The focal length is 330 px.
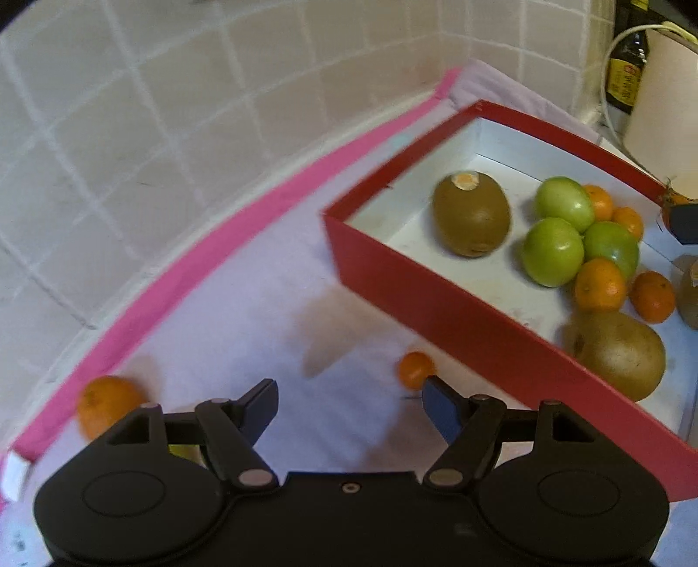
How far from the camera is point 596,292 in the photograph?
0.165m

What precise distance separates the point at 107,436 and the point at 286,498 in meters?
0.057

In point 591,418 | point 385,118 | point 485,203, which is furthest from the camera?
point 385,118

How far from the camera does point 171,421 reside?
0.277 feet

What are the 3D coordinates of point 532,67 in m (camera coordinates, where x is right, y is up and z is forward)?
(0.216, 0.284, 0.270)

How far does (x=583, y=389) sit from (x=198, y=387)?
0.763ft

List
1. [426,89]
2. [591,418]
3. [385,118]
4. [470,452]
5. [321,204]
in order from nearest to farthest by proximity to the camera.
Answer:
[470,452] < [591,418] < [321,204] < [385,118] < [426,89]

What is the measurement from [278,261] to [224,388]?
0.349ft

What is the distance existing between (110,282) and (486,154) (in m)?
0.384

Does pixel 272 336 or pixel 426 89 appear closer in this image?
pixel 272 336

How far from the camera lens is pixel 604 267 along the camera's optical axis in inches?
6.55

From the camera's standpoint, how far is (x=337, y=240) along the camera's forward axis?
19.3 cm

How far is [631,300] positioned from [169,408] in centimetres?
35.8

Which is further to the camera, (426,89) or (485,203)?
(426,89)

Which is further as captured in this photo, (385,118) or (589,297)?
(385,118)

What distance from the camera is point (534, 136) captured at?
0.804 feet

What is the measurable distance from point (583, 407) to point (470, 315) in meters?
0.079

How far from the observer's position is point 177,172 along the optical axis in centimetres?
22.2

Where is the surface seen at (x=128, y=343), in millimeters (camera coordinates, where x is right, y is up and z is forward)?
(-190, -33, 228)

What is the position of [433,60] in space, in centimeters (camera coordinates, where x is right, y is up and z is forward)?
(10.9, 32.9, 34.0)

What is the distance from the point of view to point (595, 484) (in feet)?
0.155

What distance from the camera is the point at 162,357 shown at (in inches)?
8.71

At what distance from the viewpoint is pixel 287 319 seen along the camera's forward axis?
0.226 m
